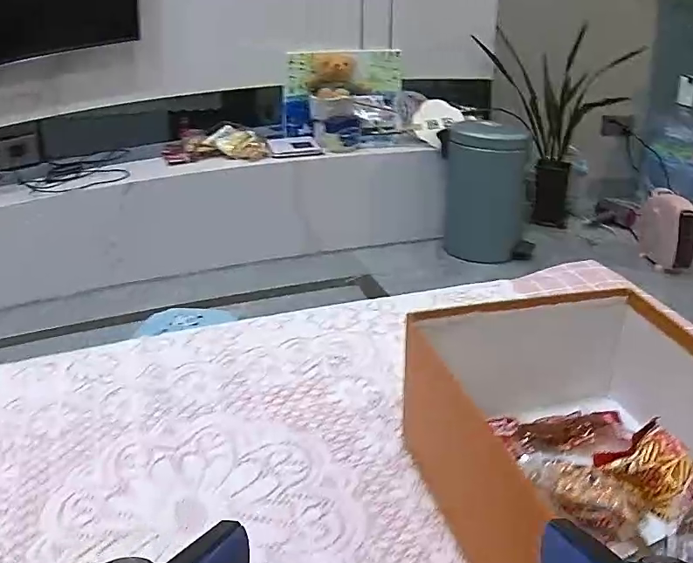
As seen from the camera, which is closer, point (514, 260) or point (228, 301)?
point (228, 301)

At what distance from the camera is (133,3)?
1.647 metres

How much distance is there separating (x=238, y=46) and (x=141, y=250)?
2.221 feet

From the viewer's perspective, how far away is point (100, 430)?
0.536 metres

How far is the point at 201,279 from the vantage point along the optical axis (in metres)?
1.832

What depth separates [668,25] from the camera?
7.381ft

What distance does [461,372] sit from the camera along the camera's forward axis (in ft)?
1.673

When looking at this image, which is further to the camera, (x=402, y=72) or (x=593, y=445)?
(x=402, y=72)

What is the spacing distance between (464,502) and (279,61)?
177.8cm

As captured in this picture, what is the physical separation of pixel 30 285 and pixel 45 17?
0.756 meters

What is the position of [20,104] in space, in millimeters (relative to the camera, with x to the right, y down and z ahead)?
(-971, -557, 1731)

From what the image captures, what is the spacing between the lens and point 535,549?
29.5cm

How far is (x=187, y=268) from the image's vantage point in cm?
184.4

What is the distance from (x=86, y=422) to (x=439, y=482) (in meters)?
0.321

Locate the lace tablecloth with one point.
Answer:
[112, 456]

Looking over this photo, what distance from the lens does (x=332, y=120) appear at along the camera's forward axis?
193.7 centimetres

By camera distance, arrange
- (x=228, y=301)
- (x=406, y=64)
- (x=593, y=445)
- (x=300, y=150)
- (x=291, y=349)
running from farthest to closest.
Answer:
(x=406, y=64) → (x=300, y=150) → (x=228, y=301) → (x=291, y=349) → (x=593, y=445)

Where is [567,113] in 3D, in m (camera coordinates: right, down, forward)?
(0.736, -0.589, 2.082)

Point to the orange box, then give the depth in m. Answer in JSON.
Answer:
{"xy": [462, 440], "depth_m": 0.389}
